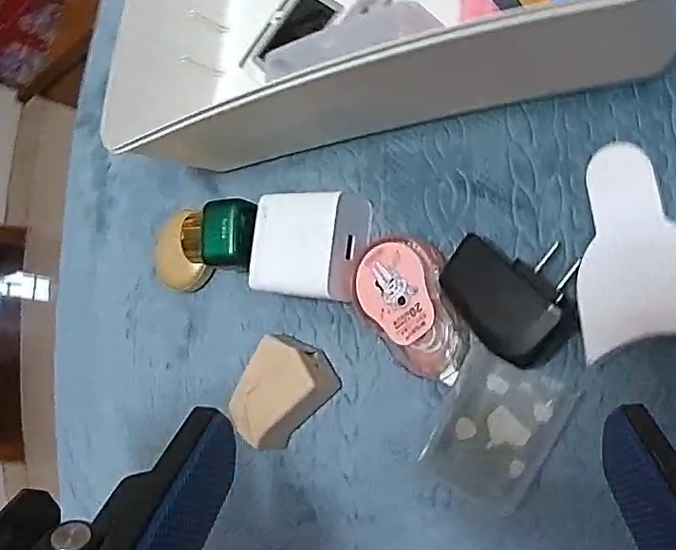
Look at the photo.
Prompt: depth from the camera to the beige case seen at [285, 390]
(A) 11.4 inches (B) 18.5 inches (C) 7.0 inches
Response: (A) 11.4 inches

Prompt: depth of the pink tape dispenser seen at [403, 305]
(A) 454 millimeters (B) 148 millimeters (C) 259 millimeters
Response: (C) 259 millimeters

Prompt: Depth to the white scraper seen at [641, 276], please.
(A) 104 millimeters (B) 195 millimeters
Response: (B) 195 millimeters

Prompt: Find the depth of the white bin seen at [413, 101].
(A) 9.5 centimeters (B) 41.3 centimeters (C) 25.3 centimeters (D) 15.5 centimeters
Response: (C) 25.3 centimeters

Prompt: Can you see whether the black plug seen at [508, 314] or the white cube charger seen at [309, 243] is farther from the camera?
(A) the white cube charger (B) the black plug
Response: (A) the white cube charger

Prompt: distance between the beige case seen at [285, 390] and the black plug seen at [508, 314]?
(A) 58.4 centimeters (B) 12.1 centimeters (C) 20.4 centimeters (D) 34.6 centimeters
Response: (B) 12.1 centimeters

